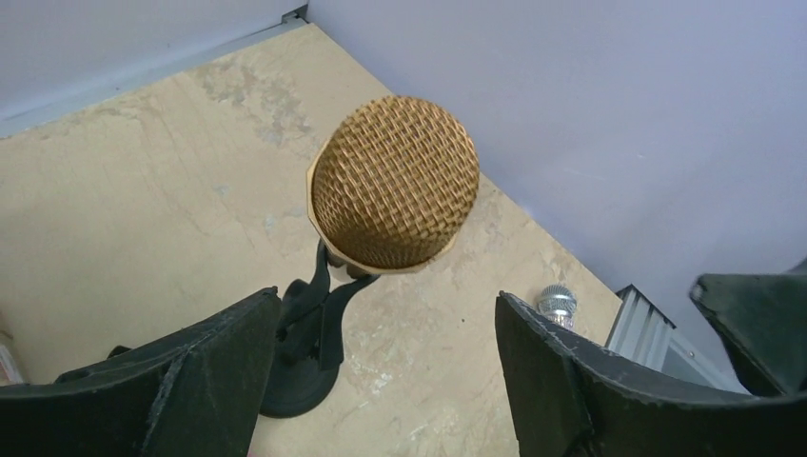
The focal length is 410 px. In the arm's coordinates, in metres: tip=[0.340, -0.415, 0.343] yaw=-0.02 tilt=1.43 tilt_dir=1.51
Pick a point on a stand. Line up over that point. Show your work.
Stand: pixel (304, 333)
Where the gripper would land: (387, 299)
Error right in the picture ≈ -0.018 m
Error up in the picture ≈ 0.019 m, after correcting for the viewing angle (in raw pixels, the point is below the landing spot)
Picture right, in the arm's axes = (cos(yaw), sin(yaw)) = (cos(-0.02), sin(-0.02)) = (1.000, -0.020)
Picture up, in the arm's axes = (-sin(yaw), cos(yaw)) = (0.020, 1.000)
Move = error right × picture right + error up × picture up = -0.018 × (1.000, -0.020) + 0.019 × (0.020, 1.000) = (-0.018, 0.019) m
Goal = tip + move = (0.340, -0.415) + (-0.018, 0.019) = (0.322, -0.396) m
Distance to move = √((-0.018)² + 0.019²) = 0.026 m
Lined up before moving (within 0.02 m)? 0.026 ≥ 0.02, so no
